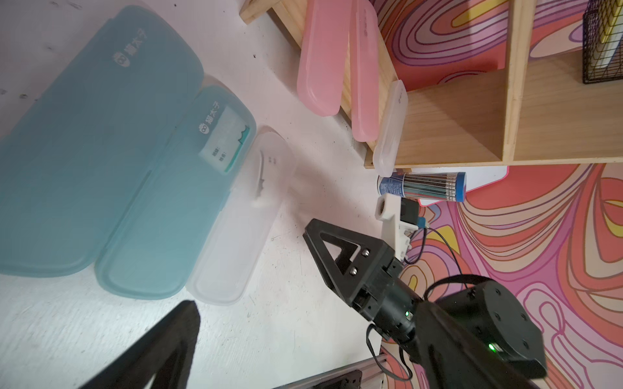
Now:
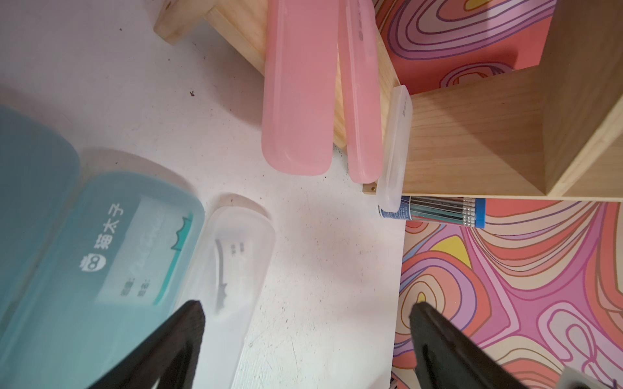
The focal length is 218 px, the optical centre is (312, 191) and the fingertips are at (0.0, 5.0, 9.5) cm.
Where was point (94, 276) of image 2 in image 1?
[203, 136]
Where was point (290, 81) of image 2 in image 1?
[317, 48]
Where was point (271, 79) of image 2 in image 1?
[306, 46]
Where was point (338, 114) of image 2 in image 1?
[346, 85]
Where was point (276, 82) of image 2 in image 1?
[309, 47]
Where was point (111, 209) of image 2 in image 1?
[214, 104]
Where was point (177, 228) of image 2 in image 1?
[242, 130]
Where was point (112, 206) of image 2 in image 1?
[214, 102]
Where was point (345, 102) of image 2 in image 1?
[352, 77]
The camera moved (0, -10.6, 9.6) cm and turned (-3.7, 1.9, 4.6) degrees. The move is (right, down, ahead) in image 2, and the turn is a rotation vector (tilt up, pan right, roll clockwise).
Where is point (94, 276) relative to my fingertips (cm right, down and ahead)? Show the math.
Match in image 1: (203, 136)
Lens distortion: small, but non-square pixels can throw off triangulation
Depth: about 12.9 cm
Right of the camera: about -13.0 cm
Down from the camera: about 4.8 cm
Offset = (right, down, depth) - fingertips = (-13.0, 4.8, 12.9) - (0.0, 5.0, 9.5) = (-13.0, -0.2, 3.4) cm
Between the fingers? no
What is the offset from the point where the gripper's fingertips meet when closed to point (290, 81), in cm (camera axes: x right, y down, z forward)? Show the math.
Match in image 1: (317, 48)
Lens distortion: small, but non-square pixels can throw off triangulation
Depth: about 16.5 cm
Right of the camera: about -1.7 cm
Down from the camera: about -7.8 cm
Offset = (right, down, depth) - fingertips = (-1.7, -7.8, 16.5) - (0.0, 5.0, 9.5) = (-1.7, -12.8, 7.0) cm
Between the fingers? no
